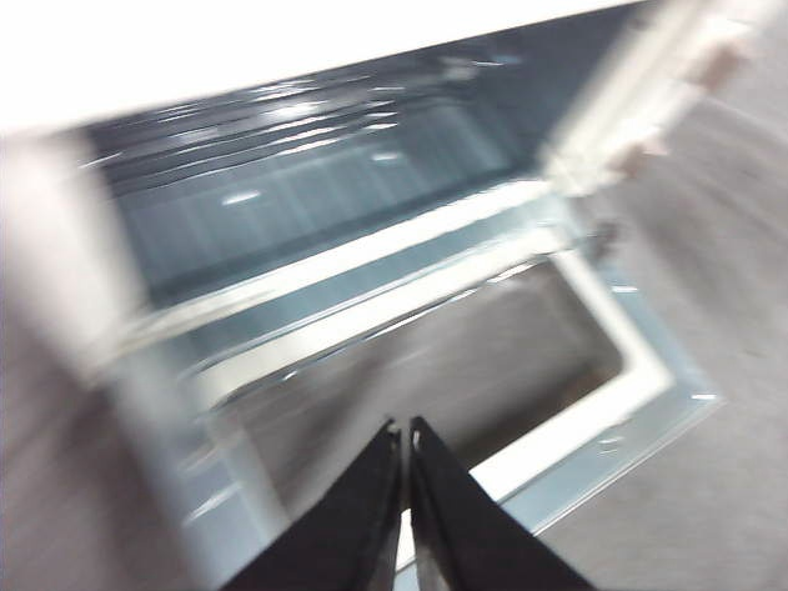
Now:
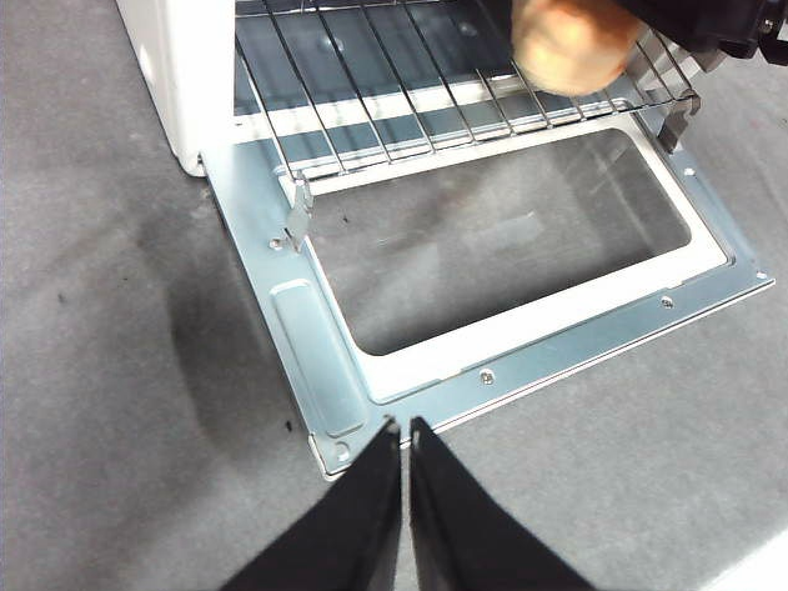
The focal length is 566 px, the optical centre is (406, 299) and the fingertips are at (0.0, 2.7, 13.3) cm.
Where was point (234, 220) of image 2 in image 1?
[144, 440]
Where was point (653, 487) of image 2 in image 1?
out of view
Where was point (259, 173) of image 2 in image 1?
[167, 379]
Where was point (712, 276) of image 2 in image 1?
[655, 407]
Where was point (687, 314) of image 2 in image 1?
[633, 456]
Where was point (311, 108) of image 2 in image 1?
[219, 293]
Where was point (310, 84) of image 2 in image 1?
[220, 260]
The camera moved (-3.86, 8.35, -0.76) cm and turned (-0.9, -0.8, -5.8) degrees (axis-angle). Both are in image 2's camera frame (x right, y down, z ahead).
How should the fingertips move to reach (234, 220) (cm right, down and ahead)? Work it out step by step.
In image 1: (144, 440)
Lens distortion: small
Corrected for the turn = (144, 440) rotated by (0.9, 0.8, 5.8) degrees = (142, 403)
Parallax in y = 403 - 220 = 183 px
Pixels from centre = 403 - 299 = 104 px
Depth = (focal length * move down - pixels from centre * move ahead) / parallax = (566 * 8.35 - 104 * (-0.76)) / 183 = (4726.1 - (-79.04)) / 183 = 4805.14 / 183 = 26.3 cm
Right of the camera = (x - centre x) * depth / focal length = (234 - 406) * 26.3 / 566 = -8.0 cm
Down from the camera = (y - centre y) * depth / focal length = (220 - 299) * 26.3 / 566 = -3.7 cm
From the fingertips = (right, down, depth) - fingertips = (-8.0, -3.7, 26.3) - (0.0, 2.7, 13.3) = (-8.0, -6.4, 13.0) cm
Between the fingers? no
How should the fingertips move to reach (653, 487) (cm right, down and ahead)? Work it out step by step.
In image 1: out of view, so can't triangulate
Depth by eye ≈ 31.1 cm
Right of the camera = (x - centre x) * depth / focal length = (653 - 406) * 31.1 / 566 = 13.6 cm
Down from the camera = (y - centre y) * depth / focal length = (487 - 299) * 31.1 / 566 = 10.3 cm
From the fingertips = (right, down, depth) - fingertips = (13.6, 10.3, 31.1) - (0.0, 2.7, 13.3) = (13.6, 7.6, 17.8) cm
Between the fingers? no
